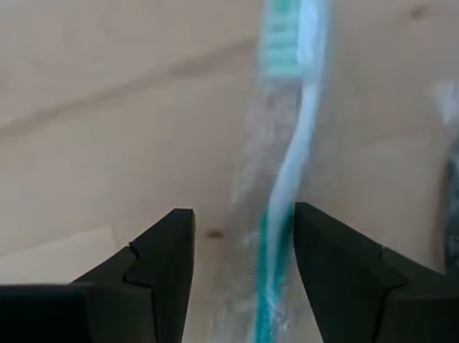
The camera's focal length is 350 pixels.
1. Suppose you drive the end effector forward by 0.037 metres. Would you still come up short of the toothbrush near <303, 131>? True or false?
False.
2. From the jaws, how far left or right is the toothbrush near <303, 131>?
0.022 metres right.
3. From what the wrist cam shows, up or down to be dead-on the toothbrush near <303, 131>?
Up.
